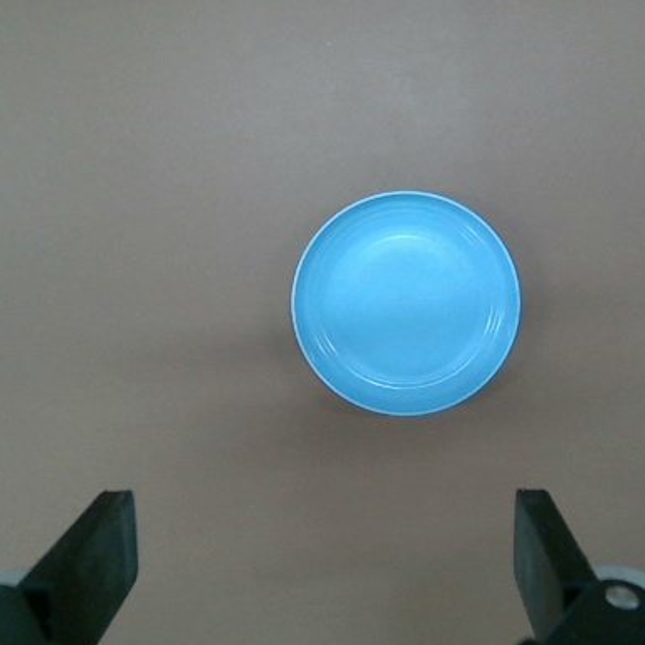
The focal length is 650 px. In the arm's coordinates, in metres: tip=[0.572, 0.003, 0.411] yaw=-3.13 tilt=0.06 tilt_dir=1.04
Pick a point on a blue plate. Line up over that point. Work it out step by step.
Blue plate: at (404, 290)
Going straight down, the gripper lands at: (370, 266)
Gap right in the image ≈ 0.030 m
Gap up in the image ≈ -0.022 m
Image right, in the arm's axes = (cos(yaw), sin(yaw)) = (cos(-3.13), sin(-3.13)) = (-1.000, -0.012)
Image up, in the arm's axes = (-sin(yaw), cos(yaw)) = (0.012, -1.000)
Move = gap right · image right + gap up · image up = 0.030 · (-1.000, -0.012) + (-0.022) · (0.012, -1.000) = (-0.030, 0.022) m
Goal = tip + move = (0.572, 0.003) + (-0.030, 0.022) = (0.542, 0.025) m
Distance to move = √((-0.030)² + 0.022²) = 0.037 m
Lined up before the move (within 0.02 m)? 0.037 ≥ 0.02, so no
